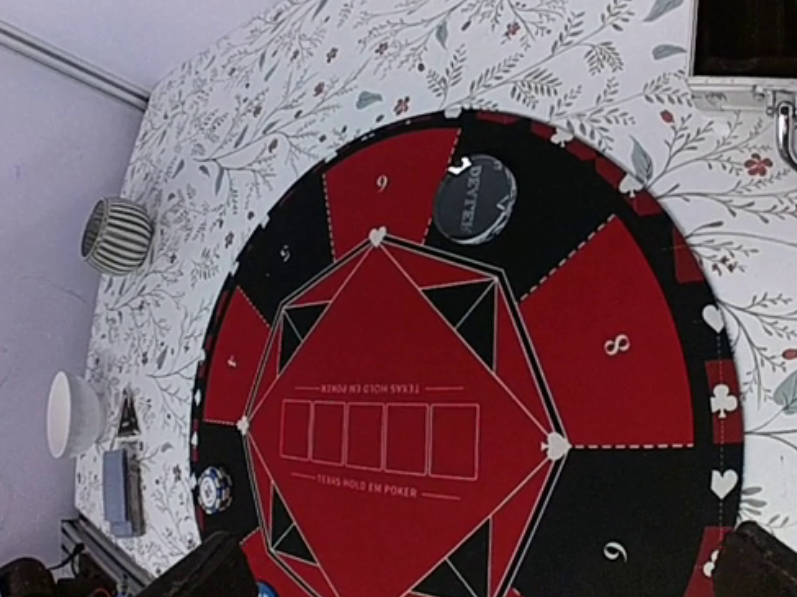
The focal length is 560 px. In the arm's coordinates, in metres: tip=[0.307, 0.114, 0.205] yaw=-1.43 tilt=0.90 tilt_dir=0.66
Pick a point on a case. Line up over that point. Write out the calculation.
Case: at (786, 48)
Where the gripper would land: (692, 482)
Error right in the picture ≈ 0.091 m
Error up in the picture ≈ 0.220 m
Picture right, in the arm's axes = (cos(yaw), sin(yaw)) = (cos(-1.43), sin(-1.43)) = (0.140, -0.990)
Picture up, in the arm's axes = (-sin(yaw), cos(yaw)) = (0.990, 0.140)
Move = error right · picture right + error up · picture up = 0.091 · (0.140, -0.990) + 0.220 · (0.990, 0.140) = (0.231, -0.059) m
New position = tip + move = (0.307, 0.114) + (0.231, -0.059) = (0.538, 0.055) m
Length of the move = √(0.231² + (-0.059)²) = 0.238 m
Lined up to begin with (within 0.02 m)? 0.238 ≥ 0.02, so no
